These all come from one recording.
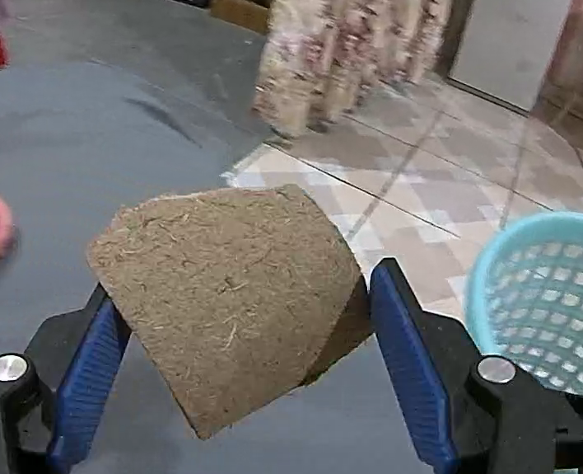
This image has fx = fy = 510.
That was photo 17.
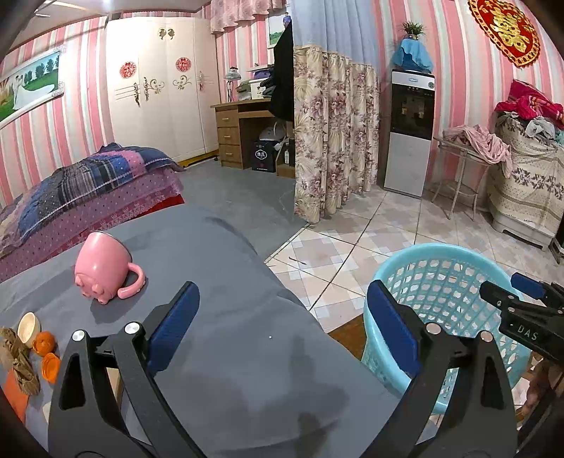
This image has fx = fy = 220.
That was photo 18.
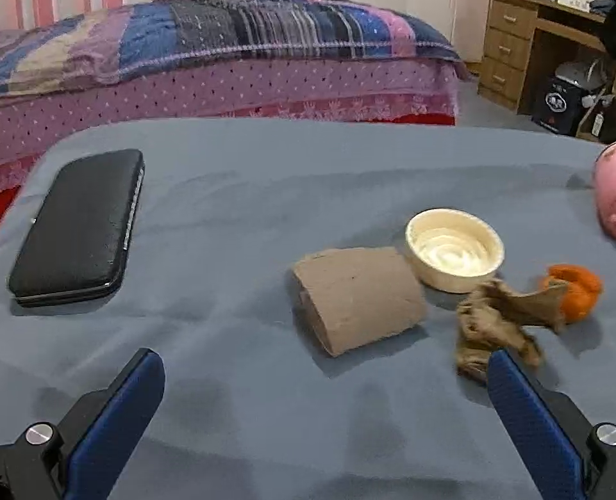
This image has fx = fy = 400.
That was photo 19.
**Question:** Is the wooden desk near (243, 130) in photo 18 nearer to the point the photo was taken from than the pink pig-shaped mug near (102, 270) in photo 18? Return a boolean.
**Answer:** false

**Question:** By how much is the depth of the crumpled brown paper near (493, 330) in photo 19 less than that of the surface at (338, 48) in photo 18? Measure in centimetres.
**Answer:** 65.8 cm

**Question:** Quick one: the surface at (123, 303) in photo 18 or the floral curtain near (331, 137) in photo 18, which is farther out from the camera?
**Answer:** the floral curtain near (331, 137) in photo 18

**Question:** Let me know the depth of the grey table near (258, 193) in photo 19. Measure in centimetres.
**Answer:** approximately 28.2 cm

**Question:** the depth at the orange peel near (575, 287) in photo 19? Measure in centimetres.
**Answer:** approximately 18.5 cm

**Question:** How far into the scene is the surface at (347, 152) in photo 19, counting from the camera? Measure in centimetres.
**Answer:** approximately 32.7 cm

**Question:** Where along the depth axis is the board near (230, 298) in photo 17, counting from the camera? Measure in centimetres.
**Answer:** approximately 11.0 cm

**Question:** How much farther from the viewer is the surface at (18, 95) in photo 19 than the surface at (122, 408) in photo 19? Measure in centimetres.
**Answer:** approximately 66.3 cm

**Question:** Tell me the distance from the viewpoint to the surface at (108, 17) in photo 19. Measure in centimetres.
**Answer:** approximately 141.9 cm

